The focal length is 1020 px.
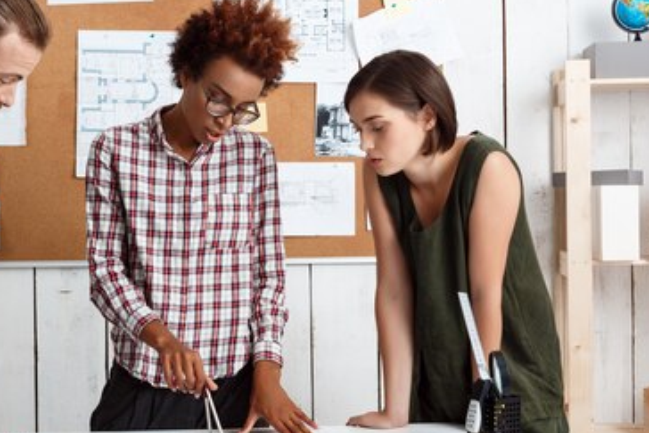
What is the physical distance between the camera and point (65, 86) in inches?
112

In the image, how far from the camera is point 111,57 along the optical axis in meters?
2.87

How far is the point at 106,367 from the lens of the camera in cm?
292

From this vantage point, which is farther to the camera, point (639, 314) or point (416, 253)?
point (639, 314)

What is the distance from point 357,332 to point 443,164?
1.08 m

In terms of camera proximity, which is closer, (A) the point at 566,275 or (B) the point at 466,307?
(B) the point at 466,307

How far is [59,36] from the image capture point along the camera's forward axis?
2860mm

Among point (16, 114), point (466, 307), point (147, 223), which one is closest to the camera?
point (466, 307)

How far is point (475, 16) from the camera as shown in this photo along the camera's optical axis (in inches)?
122

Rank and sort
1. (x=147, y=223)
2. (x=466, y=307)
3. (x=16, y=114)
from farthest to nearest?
(x=16, y=114) > (x=147, y=223) > (x=466, y=307)

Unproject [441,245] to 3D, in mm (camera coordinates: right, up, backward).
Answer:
(227, -55, -2010)

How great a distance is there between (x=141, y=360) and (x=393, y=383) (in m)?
0.54

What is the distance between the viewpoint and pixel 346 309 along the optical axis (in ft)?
9.95

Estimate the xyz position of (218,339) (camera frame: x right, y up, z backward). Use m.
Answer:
(-0.24, -0.27, -2.25)

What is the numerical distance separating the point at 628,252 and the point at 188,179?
4.36 feet

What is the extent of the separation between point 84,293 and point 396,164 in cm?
122

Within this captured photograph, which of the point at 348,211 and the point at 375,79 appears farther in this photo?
the point at 348,211

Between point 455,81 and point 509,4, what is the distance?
29 cm

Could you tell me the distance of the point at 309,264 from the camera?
300 cm

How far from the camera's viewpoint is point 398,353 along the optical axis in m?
2.11

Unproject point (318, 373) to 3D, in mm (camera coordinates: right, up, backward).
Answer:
(-20, -463, -3024)

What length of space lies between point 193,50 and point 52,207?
0.87m

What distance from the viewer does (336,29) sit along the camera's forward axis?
3000 millimetres
